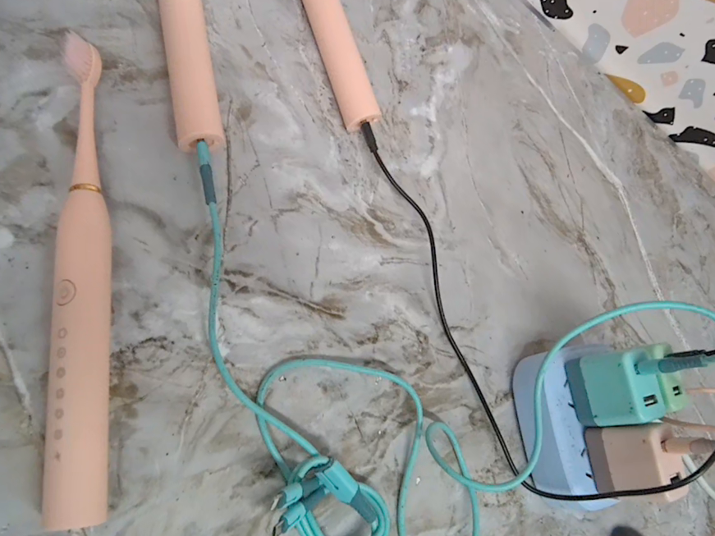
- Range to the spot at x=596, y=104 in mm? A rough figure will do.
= 574
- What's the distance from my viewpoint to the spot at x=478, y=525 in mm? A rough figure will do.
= 339
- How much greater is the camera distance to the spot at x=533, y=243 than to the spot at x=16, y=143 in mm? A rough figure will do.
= 209
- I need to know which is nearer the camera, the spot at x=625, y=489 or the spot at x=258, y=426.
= spot at x=258, y=426
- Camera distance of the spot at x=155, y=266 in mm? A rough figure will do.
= 271
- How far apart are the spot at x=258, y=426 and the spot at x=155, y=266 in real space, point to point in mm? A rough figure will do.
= 92
